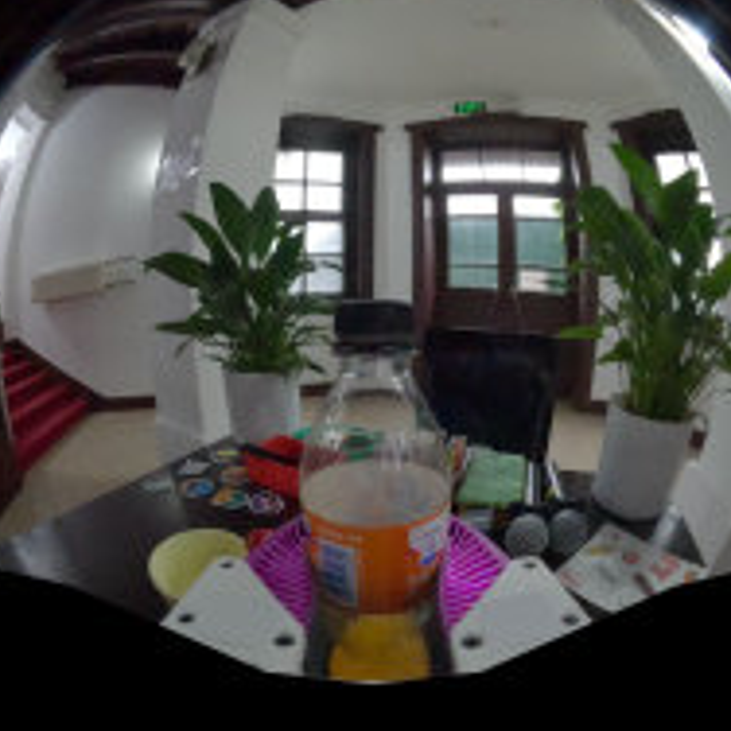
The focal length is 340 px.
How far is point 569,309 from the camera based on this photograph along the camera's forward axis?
2.876 metres

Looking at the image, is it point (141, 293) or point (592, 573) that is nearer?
point (592, 573)

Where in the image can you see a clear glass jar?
[367, 417]

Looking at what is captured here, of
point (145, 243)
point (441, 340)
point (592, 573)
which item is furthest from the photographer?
point (145, 243)

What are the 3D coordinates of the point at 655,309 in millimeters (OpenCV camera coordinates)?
(413, -85, 344)

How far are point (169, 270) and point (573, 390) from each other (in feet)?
11.257

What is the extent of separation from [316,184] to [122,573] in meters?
3.606

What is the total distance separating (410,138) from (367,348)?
365.7cm

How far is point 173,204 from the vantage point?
1.197 m

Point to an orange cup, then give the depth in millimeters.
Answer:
(375, 546), 90 millimeters

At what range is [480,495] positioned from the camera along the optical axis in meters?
0.404

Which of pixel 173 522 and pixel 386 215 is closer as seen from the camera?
pixel 173 522

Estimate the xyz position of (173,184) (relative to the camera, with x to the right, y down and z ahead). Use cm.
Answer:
(-87.6, -82.4, 118.6)

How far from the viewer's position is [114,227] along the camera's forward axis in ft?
7.526

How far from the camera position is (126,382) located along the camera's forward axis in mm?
2660

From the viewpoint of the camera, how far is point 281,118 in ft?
8.540

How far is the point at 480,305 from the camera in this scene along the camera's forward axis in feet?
10.804

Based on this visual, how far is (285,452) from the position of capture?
0.564 meters

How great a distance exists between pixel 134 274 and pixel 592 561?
3422 mm
